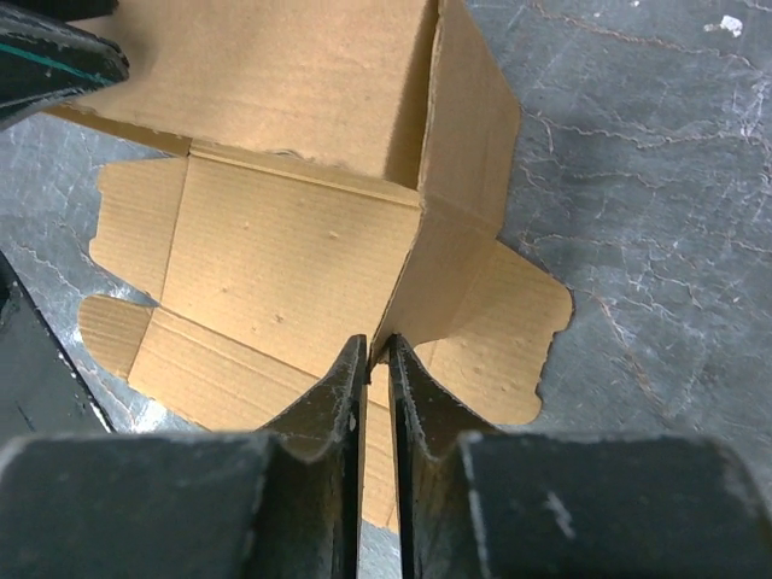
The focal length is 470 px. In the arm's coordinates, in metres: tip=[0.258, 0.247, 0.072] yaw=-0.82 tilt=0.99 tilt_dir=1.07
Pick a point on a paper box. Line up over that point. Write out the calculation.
Paper box: at (328, 204)
Where the gripper would land: (426, 338)
Error right in the image ~ -0.052 m
Error up in the image ~ 0.061 m
Image right, in the arm's axes = (cos(yaw), sin(yaw)) = (cos(-0.82), sin(-0.82)) = (0.682, -0.731)
Image up, in the arm's axes = (-sin(yaw), cos(yaw)) = (0.731, 0.682)
Move = error right * image right + error up * image up = -0.052 * (0.682, -0.731) + 0.061 * (0.731, 0.682) = (0.009, 0.080) m
New position = tip + move = (0.258, 0.247) + (0.009, 0.080) = (0.267, 0.327) m
Distance to move = sqrt(0.009**2 + 0.080**2) = 0.081 m
Lined up before moving (within 0.02 m)? 0.081 >= 0.02, so no
